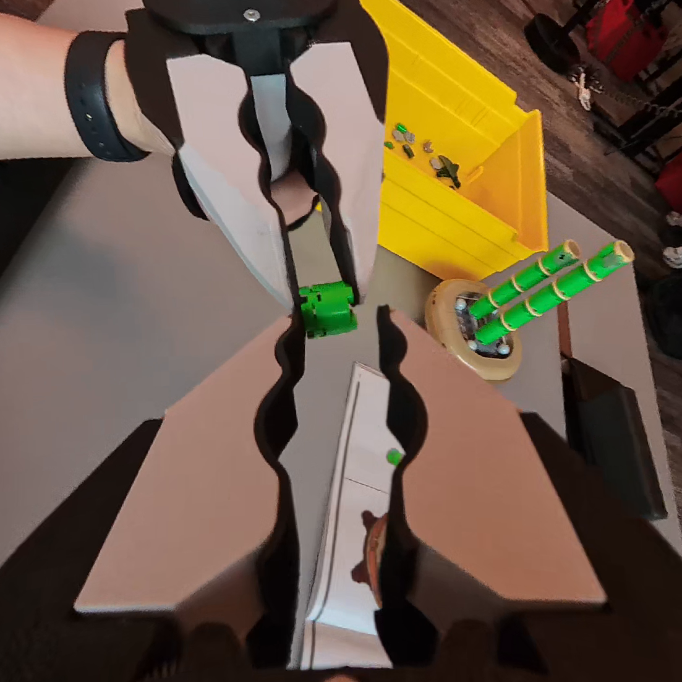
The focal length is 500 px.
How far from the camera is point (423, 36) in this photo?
0.513m

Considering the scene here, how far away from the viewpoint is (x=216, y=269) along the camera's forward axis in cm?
38.8

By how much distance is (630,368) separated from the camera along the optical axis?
632 millimetres

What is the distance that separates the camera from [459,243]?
18.22 inches

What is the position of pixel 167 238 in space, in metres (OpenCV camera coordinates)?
(-0.130, -0.075, 0.379)

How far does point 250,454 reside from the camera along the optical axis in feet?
0.282

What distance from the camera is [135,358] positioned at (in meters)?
0.328

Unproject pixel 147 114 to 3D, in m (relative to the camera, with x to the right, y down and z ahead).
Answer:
(-0.063, -0.073, 0.166)

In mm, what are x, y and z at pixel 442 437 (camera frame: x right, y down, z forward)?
(18, 18, 89)

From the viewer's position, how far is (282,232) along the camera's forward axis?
0.149 m

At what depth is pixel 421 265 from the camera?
0.502m

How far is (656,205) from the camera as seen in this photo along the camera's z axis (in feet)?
9.360

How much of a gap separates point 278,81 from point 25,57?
0.146 m

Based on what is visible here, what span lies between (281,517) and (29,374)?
0.280m
